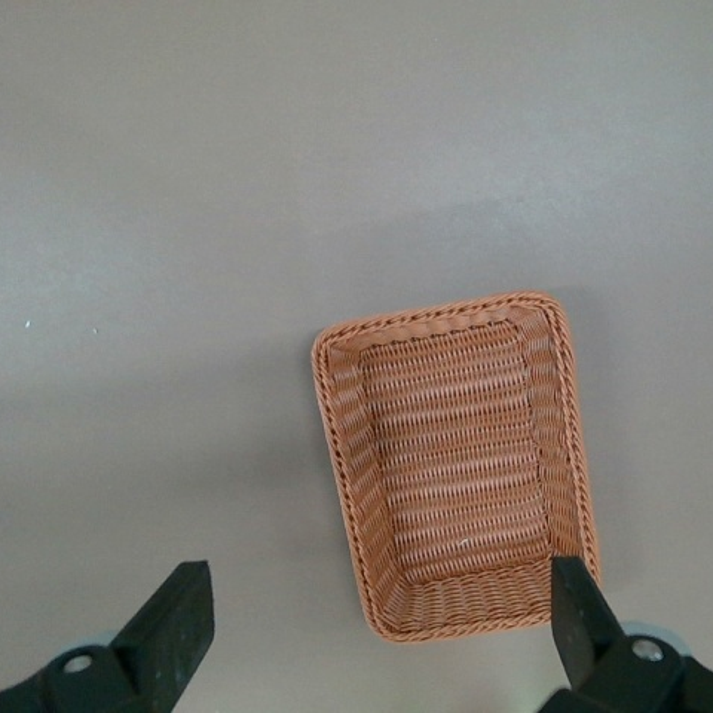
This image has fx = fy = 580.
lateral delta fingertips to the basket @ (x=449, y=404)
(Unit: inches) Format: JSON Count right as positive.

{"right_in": 1.8}

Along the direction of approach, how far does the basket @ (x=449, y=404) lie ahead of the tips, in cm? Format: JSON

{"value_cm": 44.2}

